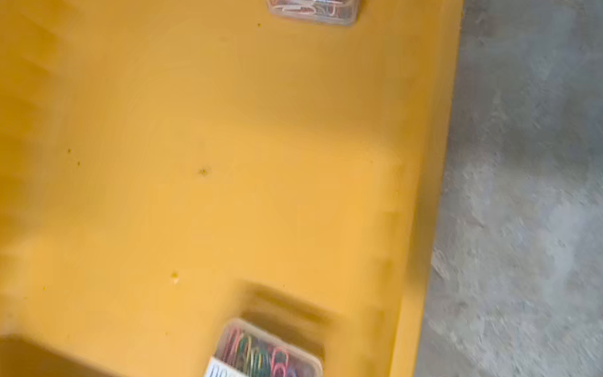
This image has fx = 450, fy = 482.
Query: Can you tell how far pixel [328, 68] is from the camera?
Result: 24.9 cm
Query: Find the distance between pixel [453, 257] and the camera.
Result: 23.2 cm
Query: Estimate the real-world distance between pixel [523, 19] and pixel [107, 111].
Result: 24.2 cm
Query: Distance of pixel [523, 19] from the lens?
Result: 24.0 cm
